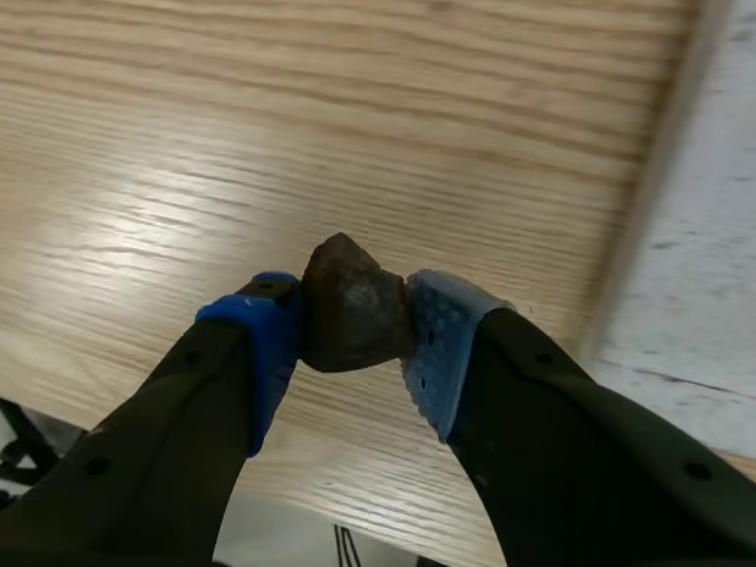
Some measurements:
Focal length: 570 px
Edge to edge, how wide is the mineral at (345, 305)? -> approximately 2.4 cm
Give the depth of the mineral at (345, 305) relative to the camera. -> approximately 12.3 cm
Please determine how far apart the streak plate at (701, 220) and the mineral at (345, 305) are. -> approximately 6.5 cm
